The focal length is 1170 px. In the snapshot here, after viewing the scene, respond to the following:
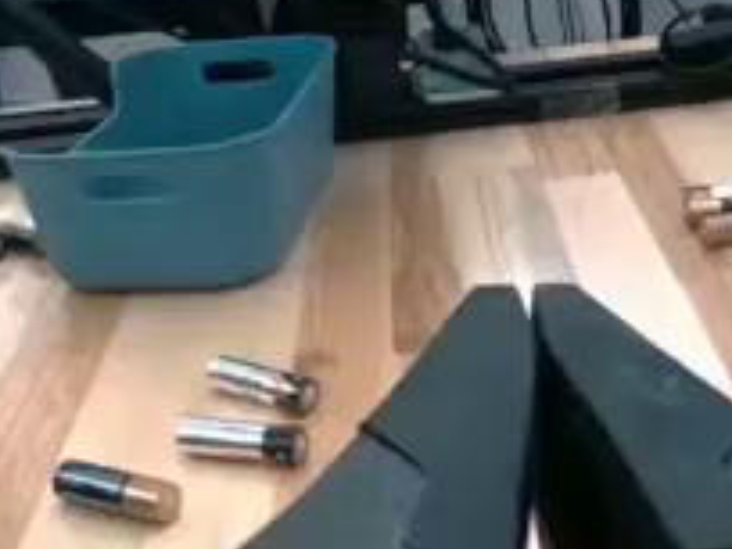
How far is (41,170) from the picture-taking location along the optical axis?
558mm

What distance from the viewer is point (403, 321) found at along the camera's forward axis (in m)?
0.53

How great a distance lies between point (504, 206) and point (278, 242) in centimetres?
13.5

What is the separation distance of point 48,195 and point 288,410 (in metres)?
0.18

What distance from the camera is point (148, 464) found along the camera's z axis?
0.45 m

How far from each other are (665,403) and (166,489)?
36.0 centimetres

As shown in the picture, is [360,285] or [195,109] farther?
[195,109]

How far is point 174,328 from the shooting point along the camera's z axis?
0.55 metres

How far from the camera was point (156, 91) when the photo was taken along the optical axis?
0.73 m

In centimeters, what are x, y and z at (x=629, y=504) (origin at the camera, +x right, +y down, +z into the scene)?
(1.5, 1.3, 6.9)

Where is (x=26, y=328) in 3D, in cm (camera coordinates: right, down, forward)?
(-16.3, 2.4, 57.2)

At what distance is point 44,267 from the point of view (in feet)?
2.09

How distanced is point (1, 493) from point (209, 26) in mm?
777

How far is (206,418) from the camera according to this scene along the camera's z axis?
0.48 metres

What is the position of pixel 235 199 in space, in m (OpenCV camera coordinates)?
(-0.061, -0.037, 0.553)

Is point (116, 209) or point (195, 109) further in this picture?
point (195, 109)

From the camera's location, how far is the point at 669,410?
0.254 ft

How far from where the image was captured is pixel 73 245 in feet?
1.89

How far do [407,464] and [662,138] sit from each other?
0.66 metres

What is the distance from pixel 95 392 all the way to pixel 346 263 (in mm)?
148
